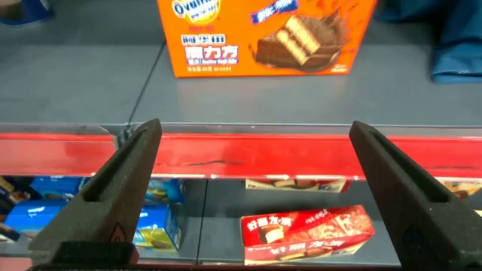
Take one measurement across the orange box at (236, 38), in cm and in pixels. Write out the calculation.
Real span ≈ 18.8 cm
Edge pixels: (166, 38), (361, 38)
Span in pixels = 361 − 166 = 195 px
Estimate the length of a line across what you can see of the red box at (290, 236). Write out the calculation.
Real span ≈ 25.0 cm
Edge pixels: (243, 241), (373, 228)
Span in pixels = √((373 − 243)² + (241 − 228)²) = 131 px
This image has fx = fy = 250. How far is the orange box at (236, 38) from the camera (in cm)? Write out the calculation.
Distance from the camera = focal length × real span / span in pixels = 250 × 18.8 / 195 = 24.1 cm
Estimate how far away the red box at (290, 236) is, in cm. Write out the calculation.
Distance from the camera = focal length × real span / span in pixels = 250 × 25.0 / 131 = 47.7 cm
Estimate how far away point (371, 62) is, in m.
0.284
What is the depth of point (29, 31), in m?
0.338
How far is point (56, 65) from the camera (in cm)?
28.6
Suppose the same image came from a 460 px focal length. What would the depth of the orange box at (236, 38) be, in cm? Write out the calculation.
Distance from the camera = focal length × real span / span in pixels = 460 × 18.8 / 195 = 44.3 cm
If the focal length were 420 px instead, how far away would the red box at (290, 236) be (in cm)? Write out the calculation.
Distance from the camera = focal length × real span / span in pixels = 420 × 25.0 / 131 = 80.2 cm
